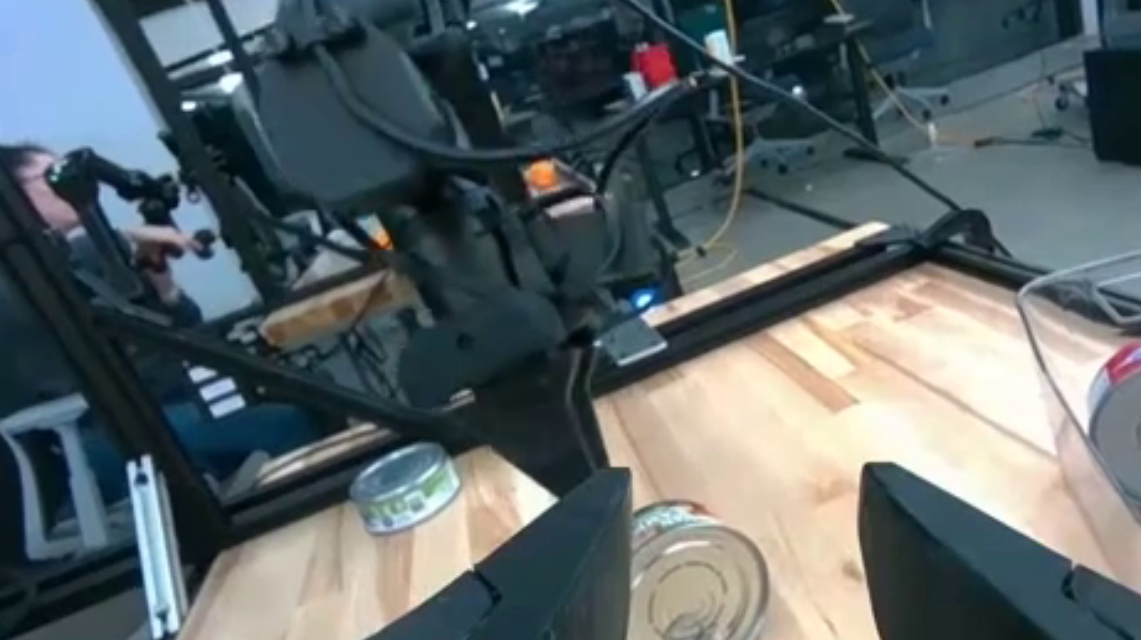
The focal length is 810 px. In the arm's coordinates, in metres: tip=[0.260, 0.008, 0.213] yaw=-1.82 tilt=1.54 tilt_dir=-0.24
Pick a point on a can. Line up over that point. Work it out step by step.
Can: at (690, 586)
Spot straight below the gripper: below the picture
Gap right in the picture ≈ -0.071 m
Gap up in the picture ≈ 0.226 m
Picture right, in the arm's axes = (cos(yaw), sin(yaw)) = (cos(-1.82), sin(-1.82)) = (-0.247, -0.969)
Picture up, in the arm's axes = (-sin(yaw), cos(yaw)) = (0.969, -0.247)
Move = gap right × picture right + gap up × picture up = -0.071 × (-0.247, -0.969) + 0.226 × (0.969, -0.247) = (0.237, 0.013) m
Target = tip + move = (0.260, 0.008) + (0.237, 0.013) = (0.497, 0.021) m
Distance to move = √(0.237² + 0.013²) = 0.237 m
Lined up before moving (within 0.02 m)? 0.237 ≥ 0.02, so no
